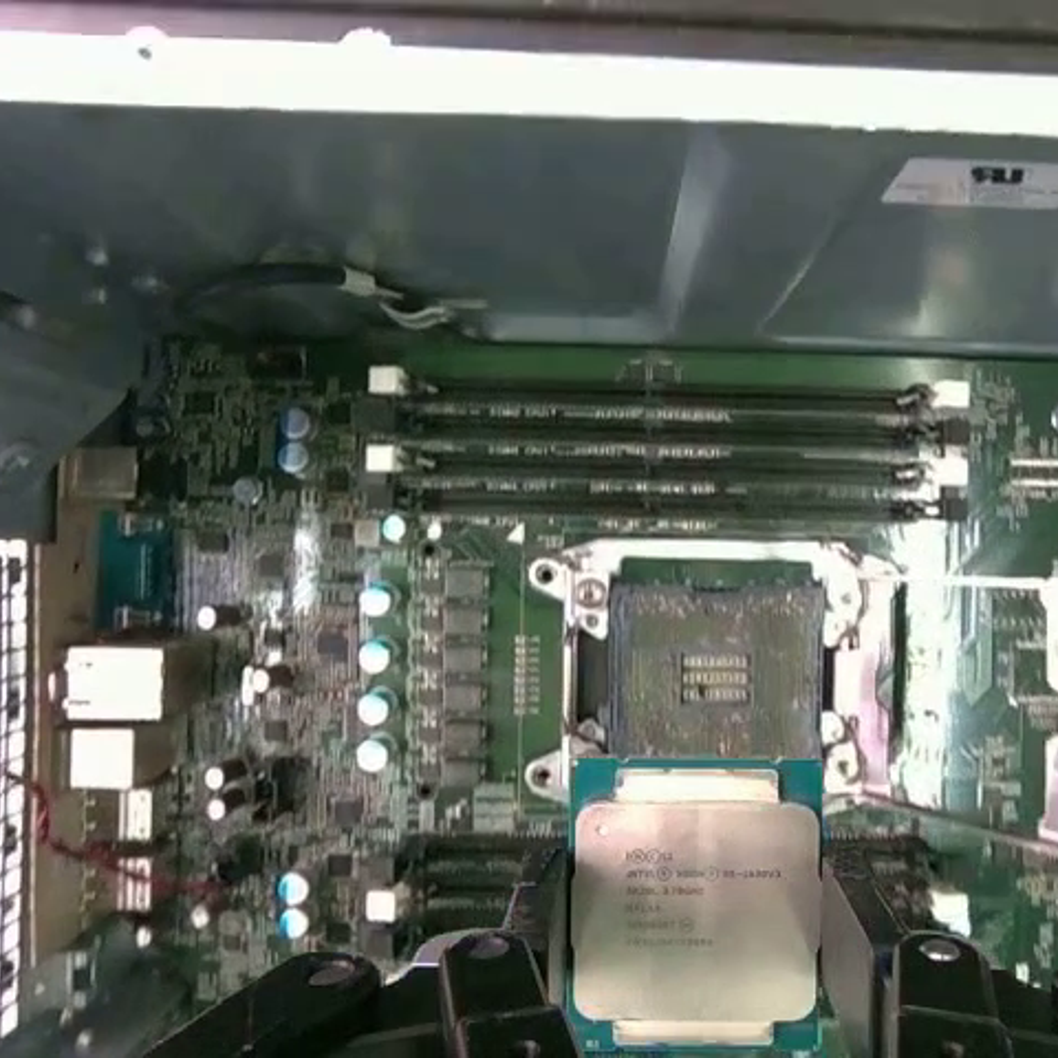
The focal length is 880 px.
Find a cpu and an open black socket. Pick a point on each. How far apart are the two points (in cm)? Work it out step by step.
Cpu: at (695, 893), depth ≈ 15.1 cm
Open black socket: at (713, 673), depth ≈ 24.0 cm
Offset in the image plane ≈ 2.7 cm
Depth offset = 24.0 − 15.1 = 8.9 cm
Distance = √(offset in the image plane² + depth offset²) = √(2.7² + 8.9²) = 9.3 cm
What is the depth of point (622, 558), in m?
0.24
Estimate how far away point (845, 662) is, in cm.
23.8
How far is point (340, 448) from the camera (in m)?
0.24
